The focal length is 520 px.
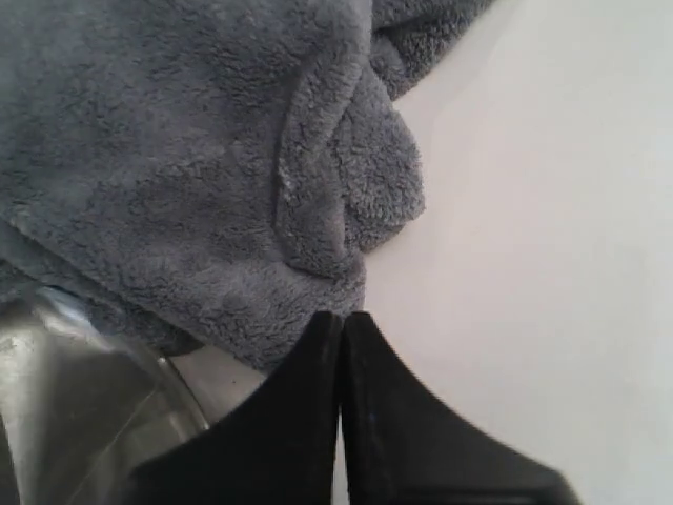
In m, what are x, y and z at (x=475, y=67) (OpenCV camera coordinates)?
(0.056, -0.065, 0.207)

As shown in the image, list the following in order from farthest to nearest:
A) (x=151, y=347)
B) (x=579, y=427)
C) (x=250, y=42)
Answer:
1. (x=151, y=347)
2. (x=579, y=427)
3. (x=250, y=42)

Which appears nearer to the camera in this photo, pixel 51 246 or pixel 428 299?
pixel 51 246

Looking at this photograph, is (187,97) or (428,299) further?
(428,299)

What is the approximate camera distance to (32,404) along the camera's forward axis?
246 mm

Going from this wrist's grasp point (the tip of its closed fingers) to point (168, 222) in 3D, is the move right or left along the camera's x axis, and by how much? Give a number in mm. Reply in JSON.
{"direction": "left", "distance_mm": 58}

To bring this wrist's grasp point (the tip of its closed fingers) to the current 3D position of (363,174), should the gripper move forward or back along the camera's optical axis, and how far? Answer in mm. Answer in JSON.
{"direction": "forward", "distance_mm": 56}

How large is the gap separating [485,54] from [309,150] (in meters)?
0.094

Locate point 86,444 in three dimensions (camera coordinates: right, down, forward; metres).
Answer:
(-0.112, 0.096, 0.236)

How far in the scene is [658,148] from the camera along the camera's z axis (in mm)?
182

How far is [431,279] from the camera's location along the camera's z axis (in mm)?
201

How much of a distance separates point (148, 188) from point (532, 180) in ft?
0.445

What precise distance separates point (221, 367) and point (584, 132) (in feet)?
0.568

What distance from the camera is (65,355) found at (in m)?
0.240

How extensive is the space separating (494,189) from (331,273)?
70mm

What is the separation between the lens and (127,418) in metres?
0.230

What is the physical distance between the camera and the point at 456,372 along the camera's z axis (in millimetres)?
193

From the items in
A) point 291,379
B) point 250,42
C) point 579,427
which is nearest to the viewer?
point 291,379

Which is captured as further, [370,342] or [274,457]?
[370,342]

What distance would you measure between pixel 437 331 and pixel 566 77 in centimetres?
10.7

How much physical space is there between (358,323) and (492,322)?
0.099 m

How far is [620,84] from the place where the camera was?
189 mm

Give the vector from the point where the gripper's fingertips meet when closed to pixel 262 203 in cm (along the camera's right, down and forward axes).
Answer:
(-2.7, -4.3, 6.0)

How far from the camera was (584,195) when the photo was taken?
0.187m

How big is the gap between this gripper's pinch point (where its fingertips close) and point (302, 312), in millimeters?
68

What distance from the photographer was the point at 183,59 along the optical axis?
15.0 cm

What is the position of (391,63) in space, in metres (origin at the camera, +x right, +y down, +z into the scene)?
(0.022, -0.065, 0.200)
